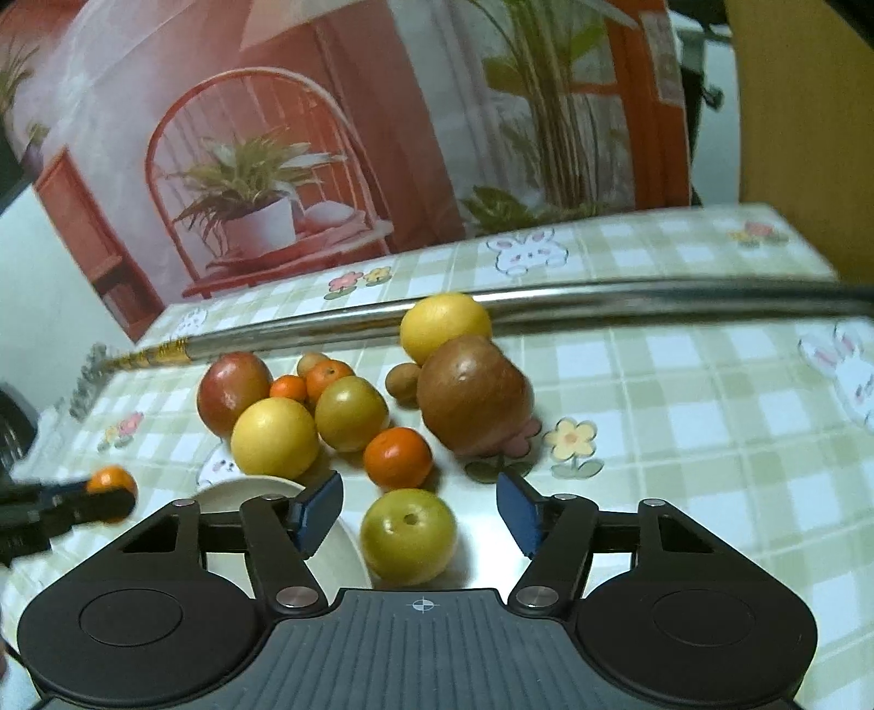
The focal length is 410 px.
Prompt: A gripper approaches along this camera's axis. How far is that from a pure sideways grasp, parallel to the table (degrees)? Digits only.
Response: 39

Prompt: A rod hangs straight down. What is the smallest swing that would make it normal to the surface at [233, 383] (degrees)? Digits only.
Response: 35

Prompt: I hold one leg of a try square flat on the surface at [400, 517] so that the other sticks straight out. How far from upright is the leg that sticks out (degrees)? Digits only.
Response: 9

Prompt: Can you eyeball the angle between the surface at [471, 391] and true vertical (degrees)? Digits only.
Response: 52

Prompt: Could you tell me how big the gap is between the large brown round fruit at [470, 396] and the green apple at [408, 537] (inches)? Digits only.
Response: 1.3

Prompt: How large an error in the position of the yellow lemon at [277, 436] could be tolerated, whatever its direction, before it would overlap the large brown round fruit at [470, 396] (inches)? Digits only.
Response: 2.8

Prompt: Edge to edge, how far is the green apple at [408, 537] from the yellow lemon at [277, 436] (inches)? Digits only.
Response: 3.0

